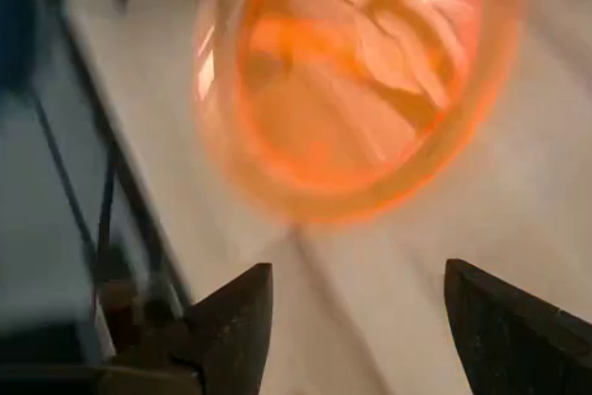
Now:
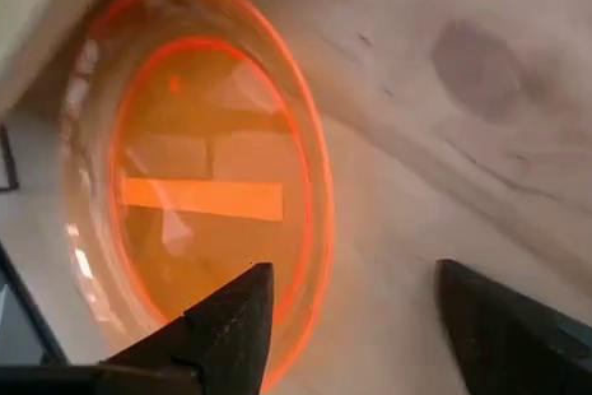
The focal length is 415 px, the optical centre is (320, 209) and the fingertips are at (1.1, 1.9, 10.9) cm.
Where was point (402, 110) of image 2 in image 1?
[586, 14]
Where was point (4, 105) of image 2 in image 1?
out of view
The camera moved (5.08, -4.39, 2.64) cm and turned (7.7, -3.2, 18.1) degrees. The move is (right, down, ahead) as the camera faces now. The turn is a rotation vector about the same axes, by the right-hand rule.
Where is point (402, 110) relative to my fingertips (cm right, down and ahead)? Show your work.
Match in image 1: (586, 14)
Lens distortion: small
Corrected for the turn = (586, 14) rotated by (-7.7, 3.2, -18.1) degrees = (537, 0)
Shift in x = 537 - 402 = 135 px
Pixels from centre = 537 - 320 = 217 px
Depth = (focal length · move right - pixels from centre · move ahead) / shift = (415 · 5.08 - 217 · 2.64) / 135 = (2108.2 - 572.88) / 135 = 1535.32 / 135 = 11.4 cm
Right of the camera = (x - centre x) · depth / focal length = (402 - 320) · 11.4 / 415 = 2.3 cm
Down from the camera = (y - centre y) · depth / focal length = (110 - 209) · 11.4 / 415 = -2.7 cm
Offset = (right, down, depth) - fingertips = (2.3, -2.7, 11.4) - (1.1, 1.9, 10.9) = (1.2, -4.6, 0.5) cm
Between the fingers? no
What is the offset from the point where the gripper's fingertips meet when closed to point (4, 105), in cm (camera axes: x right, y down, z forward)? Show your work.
Match in image 1: out of view, so can't triangulate
Depth by eye ≈ 16.9 cm
Right of the camera ≈ -13.1 cm
Down from the camera ≈ -4.3 cm
Offset = (right, down, depth) - fingertips = (-13.1, -4.3, 16.9) - (1.1, 1.9, 10.9) = (-14.2, -6.2, 6.0) cm
Between the fingers? no
